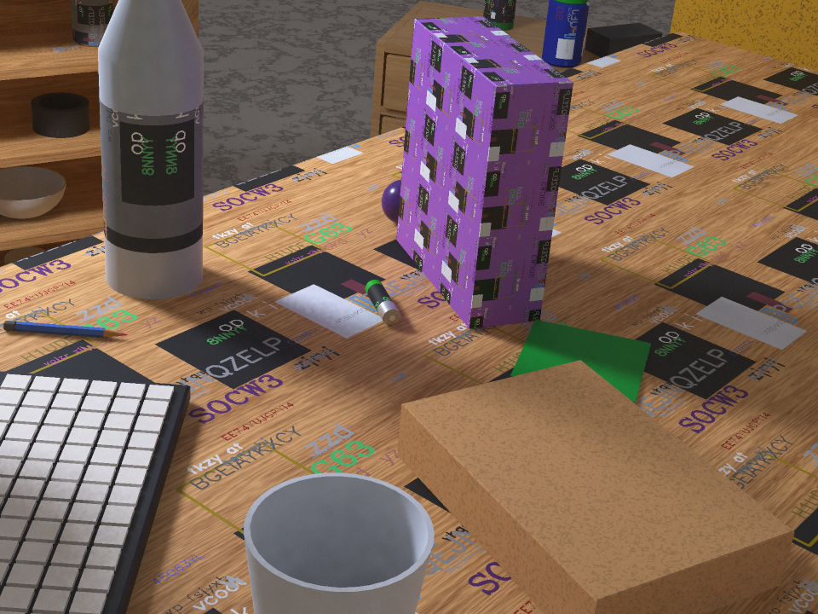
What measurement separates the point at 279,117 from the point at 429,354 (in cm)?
295.6

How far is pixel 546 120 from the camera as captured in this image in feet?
3.169

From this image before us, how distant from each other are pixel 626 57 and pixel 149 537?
3.563 feet

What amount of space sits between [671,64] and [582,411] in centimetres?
90.9

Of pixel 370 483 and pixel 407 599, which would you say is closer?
pixel 407 599

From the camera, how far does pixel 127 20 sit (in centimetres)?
94.5

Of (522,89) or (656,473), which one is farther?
(522,89)

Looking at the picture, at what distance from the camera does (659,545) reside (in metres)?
0.747

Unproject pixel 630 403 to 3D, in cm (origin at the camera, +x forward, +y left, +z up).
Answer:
(87.6, -14.5, -6.3)

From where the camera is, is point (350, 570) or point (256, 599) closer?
point (256, 599)

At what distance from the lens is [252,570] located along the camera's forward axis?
615 mm

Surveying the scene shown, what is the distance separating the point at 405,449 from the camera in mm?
863

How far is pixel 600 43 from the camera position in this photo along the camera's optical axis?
2504 mm

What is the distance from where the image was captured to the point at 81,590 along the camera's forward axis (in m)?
0.715

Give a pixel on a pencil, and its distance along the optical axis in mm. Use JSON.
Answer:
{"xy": [60, 329], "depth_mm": 973}

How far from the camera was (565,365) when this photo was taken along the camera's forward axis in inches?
35.95

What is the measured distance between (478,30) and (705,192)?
365mm

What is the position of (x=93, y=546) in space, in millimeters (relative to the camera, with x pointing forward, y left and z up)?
(750, 177, -134)
